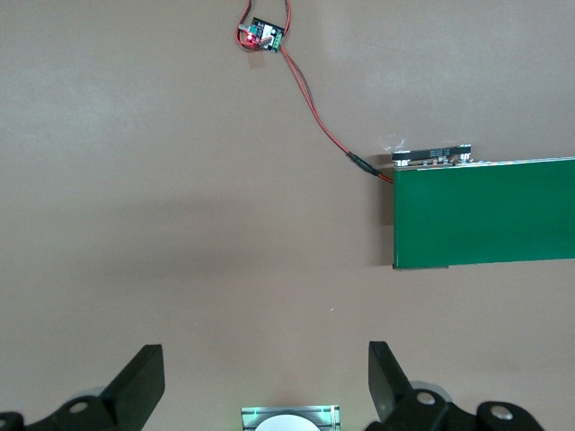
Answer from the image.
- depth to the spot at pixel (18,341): 67 cm
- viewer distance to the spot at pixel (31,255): 62 cm
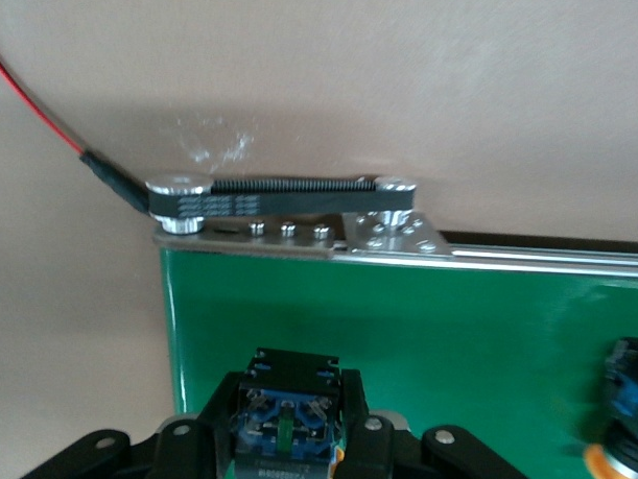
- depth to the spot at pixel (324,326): 19 cm
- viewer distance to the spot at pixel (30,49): 21 cm
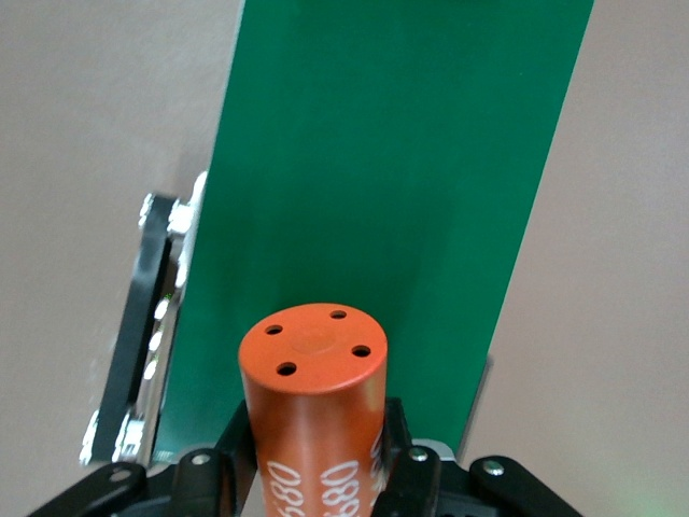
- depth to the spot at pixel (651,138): 30 cm
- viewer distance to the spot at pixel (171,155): 23 cm
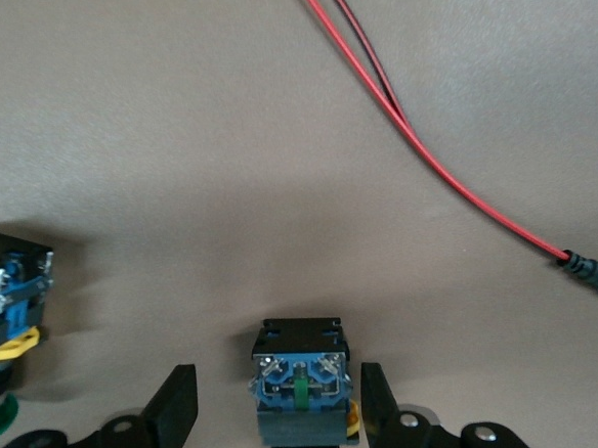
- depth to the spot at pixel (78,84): 15 cm
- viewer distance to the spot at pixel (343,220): 15 cm
